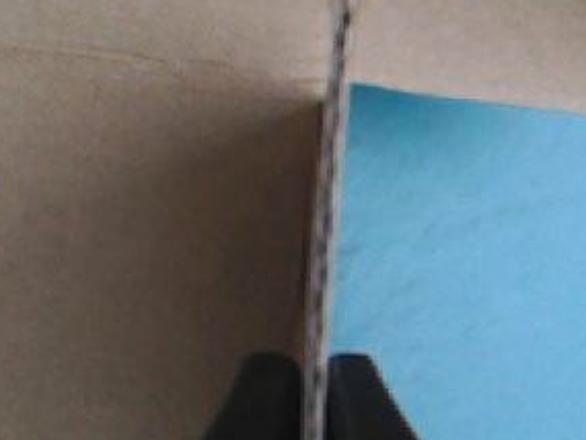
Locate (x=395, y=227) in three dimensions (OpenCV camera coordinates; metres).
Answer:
(0.026, 0.002, 0.254)

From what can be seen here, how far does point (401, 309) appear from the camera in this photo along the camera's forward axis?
256 millimetres

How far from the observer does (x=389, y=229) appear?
9.97 inches

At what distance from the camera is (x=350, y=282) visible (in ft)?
0.83

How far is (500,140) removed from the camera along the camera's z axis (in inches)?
10.19

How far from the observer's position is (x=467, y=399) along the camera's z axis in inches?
10.37

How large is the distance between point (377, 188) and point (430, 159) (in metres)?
0.02

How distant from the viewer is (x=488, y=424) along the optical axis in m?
0.27

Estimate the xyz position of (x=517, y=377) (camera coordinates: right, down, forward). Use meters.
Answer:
(0.058, 0.041, 0.267)

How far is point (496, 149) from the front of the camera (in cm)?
25.9

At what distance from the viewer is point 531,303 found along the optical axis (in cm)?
26.6

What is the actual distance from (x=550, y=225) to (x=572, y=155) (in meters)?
0.02

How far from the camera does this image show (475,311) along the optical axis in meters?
0.26

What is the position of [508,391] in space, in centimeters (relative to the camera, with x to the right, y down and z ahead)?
(5.6, 4.4, 26.6)

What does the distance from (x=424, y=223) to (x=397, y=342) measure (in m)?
0.03
